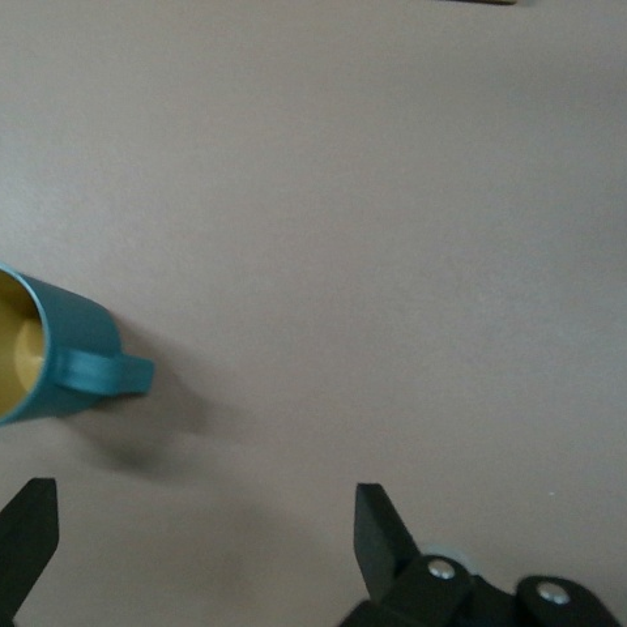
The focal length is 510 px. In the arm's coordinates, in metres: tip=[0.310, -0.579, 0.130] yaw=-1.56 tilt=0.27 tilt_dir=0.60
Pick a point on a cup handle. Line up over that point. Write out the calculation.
Cup handle: pixel (92, 372)
Spot straight below the gripper: (259, 455)
Offset right in the picture ≈ -0.068 m
Offset up in the picture ≈ 0.048 m
Picture right, in the arm's axes = (cos(yaw), sin(yaw)) = (cos(-1.56), sin(-1.56)) = (0.011, -1.000)
Picture up, in the arm's axes = (-sin(yaw), cos(yaw)) = (1.000, 0.011)
Move = offset right × picture right + offset up × picture up = -0.068 × (0.011, -1.000) + 0.048 × (1.000, 0.011) = (0.047, 0.069) m
New position = tip + move = (0.310, -0.579) + (0.047, 0.069) = (0.357, -0.510) m
Distance to move = √(0.047² + 0.069²) = 0.083 m
Lined up to begin with (within 0.02 m)? 0.083 ≥ 0.02, so no
